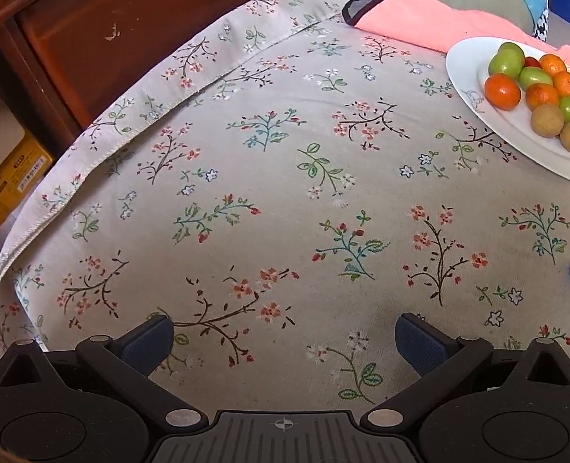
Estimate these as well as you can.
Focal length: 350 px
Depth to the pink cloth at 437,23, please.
The camera is 0.28m from the pink cloth at 437,23.

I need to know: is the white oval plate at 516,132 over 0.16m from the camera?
Yes.

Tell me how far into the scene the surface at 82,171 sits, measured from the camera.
Its depth is about 0.22m.

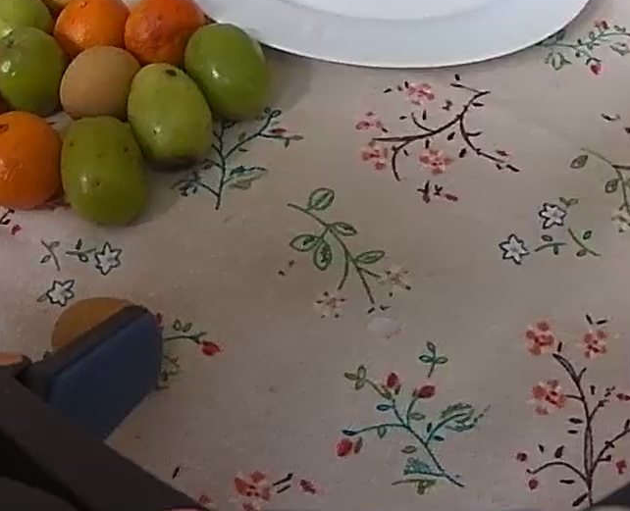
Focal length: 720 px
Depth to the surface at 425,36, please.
The camera is 0.26m from the surface at 425,36.

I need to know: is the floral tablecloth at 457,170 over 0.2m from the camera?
Yes.

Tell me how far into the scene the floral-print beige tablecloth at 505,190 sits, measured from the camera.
Its depth is about 0.24m.

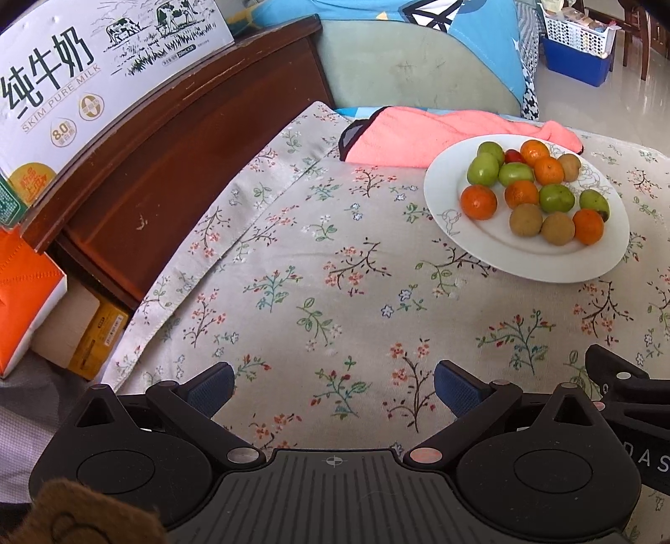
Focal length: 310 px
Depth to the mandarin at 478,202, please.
The camera is 0.22m from the mandarin at 478,202.

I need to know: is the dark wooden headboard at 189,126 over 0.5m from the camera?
No.

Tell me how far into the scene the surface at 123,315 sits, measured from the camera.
Its depth is about 0.41m.

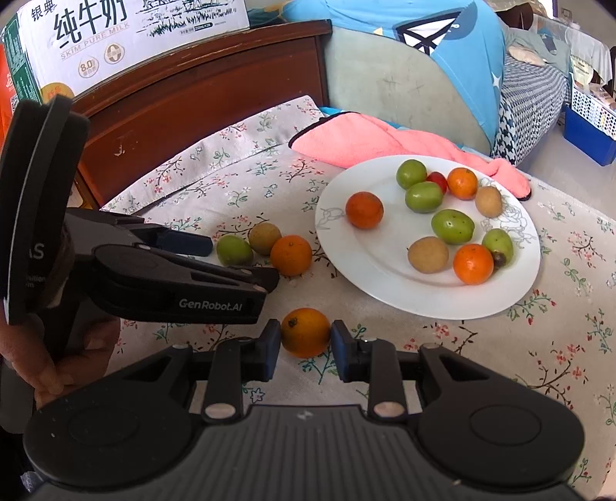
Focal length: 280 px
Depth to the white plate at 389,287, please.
The camera is 0.19m from the white plate at 389,287.

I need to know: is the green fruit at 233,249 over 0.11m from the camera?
Yes.

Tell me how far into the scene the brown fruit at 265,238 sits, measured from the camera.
Its depth is about 0.23m.

